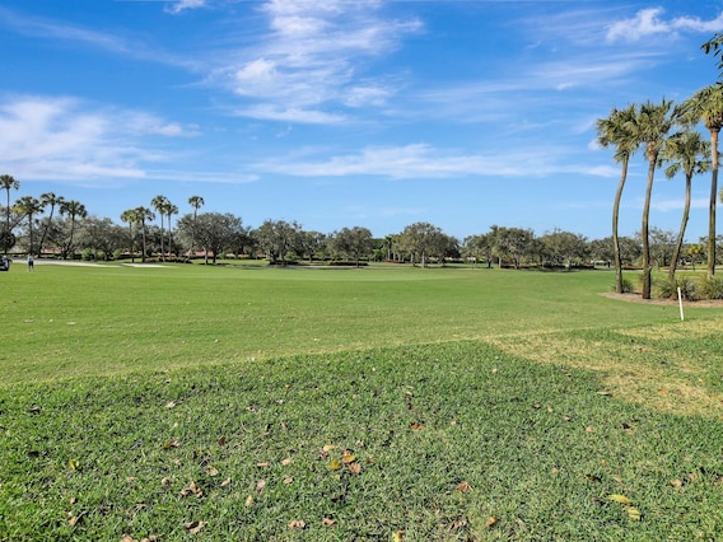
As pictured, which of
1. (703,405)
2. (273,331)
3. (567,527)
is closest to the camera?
(567,527)

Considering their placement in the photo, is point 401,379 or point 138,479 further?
point 401,379

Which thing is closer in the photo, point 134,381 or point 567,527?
point 567,527

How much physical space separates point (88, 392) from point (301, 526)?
3.39 metres

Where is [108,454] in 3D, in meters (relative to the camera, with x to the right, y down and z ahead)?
(-2.28, 1.66, 4.28)

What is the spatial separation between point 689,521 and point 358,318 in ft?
41.9

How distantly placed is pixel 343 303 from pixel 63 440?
655 inches

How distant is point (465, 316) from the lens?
1729cm

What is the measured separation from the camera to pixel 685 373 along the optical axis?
673 centimetres

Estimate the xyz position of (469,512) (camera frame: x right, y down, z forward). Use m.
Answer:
(0.83, 1.85, 3.56)

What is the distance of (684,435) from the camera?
468cm

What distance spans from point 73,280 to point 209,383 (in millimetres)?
28098

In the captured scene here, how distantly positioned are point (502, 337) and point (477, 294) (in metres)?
19.9

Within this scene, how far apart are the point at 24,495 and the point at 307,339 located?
791 centimetres

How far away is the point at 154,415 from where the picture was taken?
5.00 m

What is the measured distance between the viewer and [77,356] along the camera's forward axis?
9134 millimetres

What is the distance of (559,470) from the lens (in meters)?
4.10

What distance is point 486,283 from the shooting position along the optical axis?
125 feet

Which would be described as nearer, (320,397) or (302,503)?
(302,503)

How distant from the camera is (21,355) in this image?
9141 mm

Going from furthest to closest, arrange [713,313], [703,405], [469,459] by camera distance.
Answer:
[713,313] > [703,405] > [469,459]

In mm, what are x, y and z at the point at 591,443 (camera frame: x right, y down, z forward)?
(2271, 1704, 4539)

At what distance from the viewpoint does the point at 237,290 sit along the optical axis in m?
26.0
